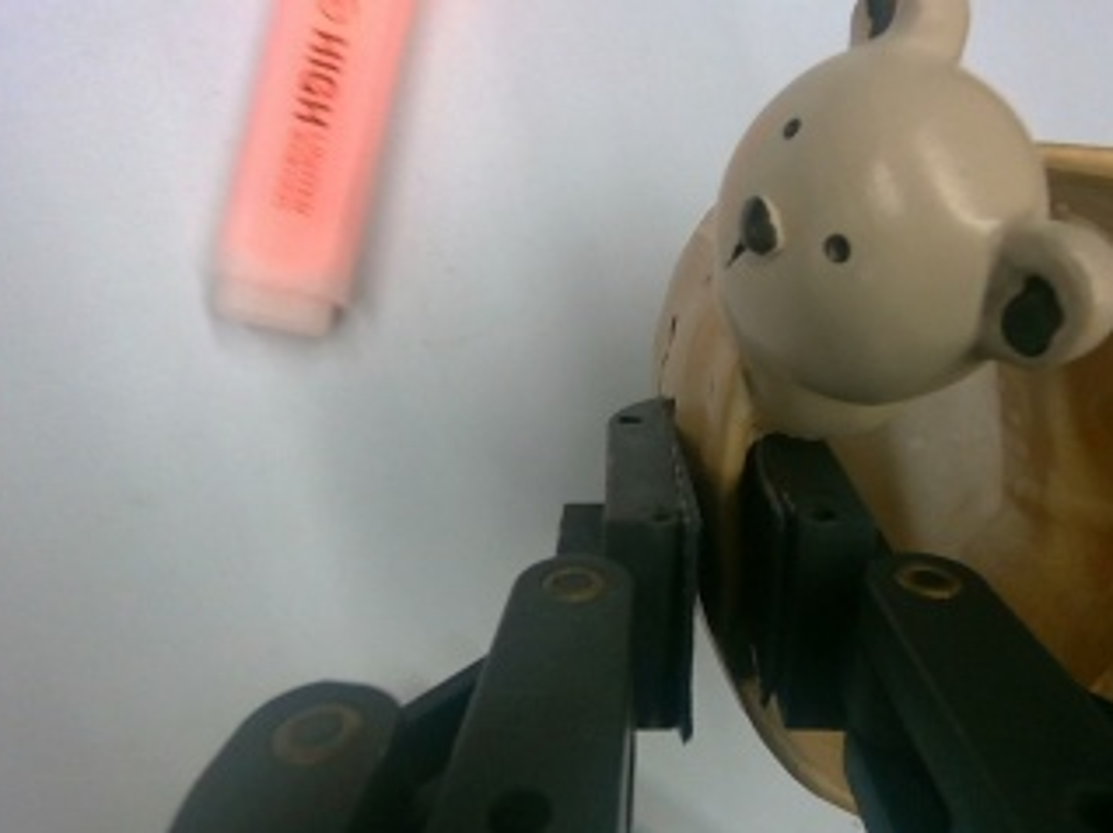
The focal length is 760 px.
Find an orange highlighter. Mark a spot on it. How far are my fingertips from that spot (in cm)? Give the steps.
Where the fingertips would meet: pixel (695, 463), depth ~ 11.2 cm
Orange highlighter: pixel (334, 43), depth ~ 14.8 cm
Forward = object depth - fingertip depth = 14.8 - 11.2 = 3.6 cm
Right of the fingertips ~ -6.8 cm
Down from the fingertips ~ -8.0 cm
Straight-line distance = sqrt(forward**2 + right**2 + down**2) = sqrt(3.6**2 + (-6.8)**2 + (-8.0)**2) = 11.1 cm
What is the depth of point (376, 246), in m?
0.16
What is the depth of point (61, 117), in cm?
14.6
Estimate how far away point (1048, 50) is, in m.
0.22
